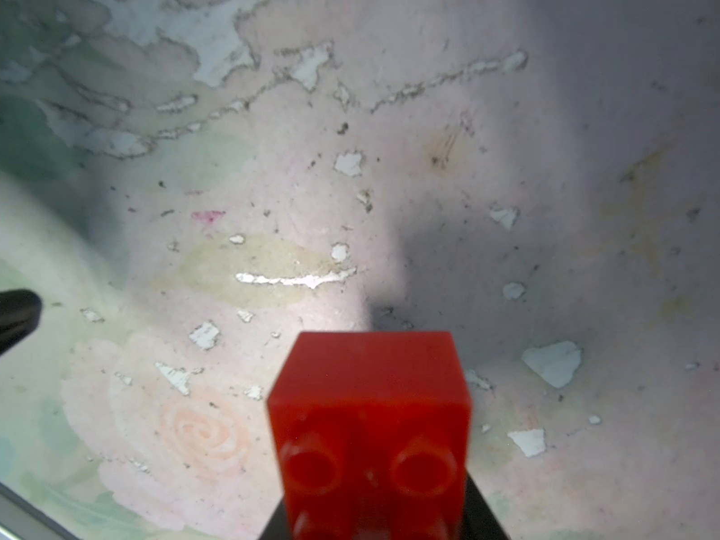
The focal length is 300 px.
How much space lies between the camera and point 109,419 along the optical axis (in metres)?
0.130

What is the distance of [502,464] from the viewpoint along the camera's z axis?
122mm

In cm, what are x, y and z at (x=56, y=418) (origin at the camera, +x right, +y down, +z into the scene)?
(-12.9, 5.9, 13.2)

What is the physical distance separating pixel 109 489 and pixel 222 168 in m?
0.156

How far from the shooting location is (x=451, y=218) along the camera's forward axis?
0.092m

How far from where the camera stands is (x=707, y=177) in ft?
0.270

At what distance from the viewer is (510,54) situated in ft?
0.254

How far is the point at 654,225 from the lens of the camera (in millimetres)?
87

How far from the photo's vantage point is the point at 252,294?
0.347ft

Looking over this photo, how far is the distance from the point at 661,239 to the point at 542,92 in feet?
0.185

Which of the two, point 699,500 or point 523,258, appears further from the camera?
point 699,500

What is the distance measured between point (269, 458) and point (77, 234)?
0.347 feet

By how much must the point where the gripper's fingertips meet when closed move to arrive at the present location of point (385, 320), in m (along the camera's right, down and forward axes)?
(0.005, -0.036, 0.011)

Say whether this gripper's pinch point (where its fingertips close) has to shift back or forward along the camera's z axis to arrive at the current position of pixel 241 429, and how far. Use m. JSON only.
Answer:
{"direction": "forward", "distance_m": 0.032}

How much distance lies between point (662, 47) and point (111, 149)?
0.152 metres

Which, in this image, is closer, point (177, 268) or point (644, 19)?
point (644, 19)

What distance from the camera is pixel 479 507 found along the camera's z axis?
6.5 cm

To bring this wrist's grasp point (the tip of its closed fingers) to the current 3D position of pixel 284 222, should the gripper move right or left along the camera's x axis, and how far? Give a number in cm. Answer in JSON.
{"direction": "left", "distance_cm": 2.7}

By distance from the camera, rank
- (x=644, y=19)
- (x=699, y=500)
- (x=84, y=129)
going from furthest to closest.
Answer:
(x=699, y=500)
(x=84, y=129)
(x=644, y=19)

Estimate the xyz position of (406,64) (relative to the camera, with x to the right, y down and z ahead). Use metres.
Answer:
(0.012, -0.050, 0.080)

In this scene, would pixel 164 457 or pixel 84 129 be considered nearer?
pixel 84 129

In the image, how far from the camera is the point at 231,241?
3.94 inches

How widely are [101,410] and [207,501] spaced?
0.061 metres

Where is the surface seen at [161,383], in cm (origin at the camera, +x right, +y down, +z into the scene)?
(-7.8, 4.2, 12.2)

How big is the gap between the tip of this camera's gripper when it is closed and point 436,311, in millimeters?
46

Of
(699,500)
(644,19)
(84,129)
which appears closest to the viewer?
(644,19)
